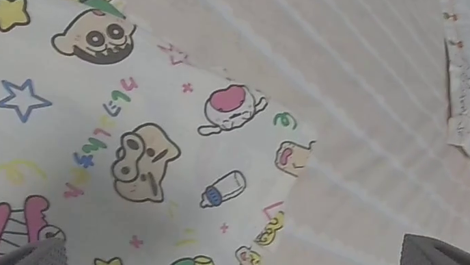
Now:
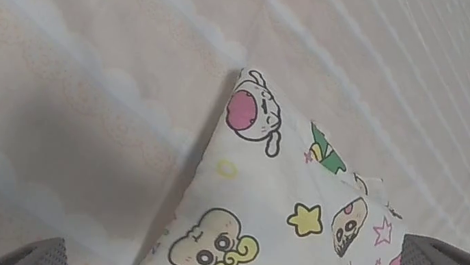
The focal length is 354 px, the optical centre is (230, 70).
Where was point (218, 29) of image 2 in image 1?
out of view
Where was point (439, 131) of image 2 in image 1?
[364, 57]
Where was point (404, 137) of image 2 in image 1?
[297, 51]
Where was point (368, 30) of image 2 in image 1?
out of view
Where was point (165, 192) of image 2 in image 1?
out of view
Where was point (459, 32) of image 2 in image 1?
out of view
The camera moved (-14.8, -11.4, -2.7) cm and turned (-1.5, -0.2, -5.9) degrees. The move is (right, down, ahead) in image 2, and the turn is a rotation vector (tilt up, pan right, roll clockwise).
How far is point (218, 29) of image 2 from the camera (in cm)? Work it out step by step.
Match in image 1: out of view, so can't triangulate
Depth ≈ 26.0 cm
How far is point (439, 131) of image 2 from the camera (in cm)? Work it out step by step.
Match in image 1: (364, 57)
Lens distortion: too large to triangulate
Depth ≈ 54.3 cm
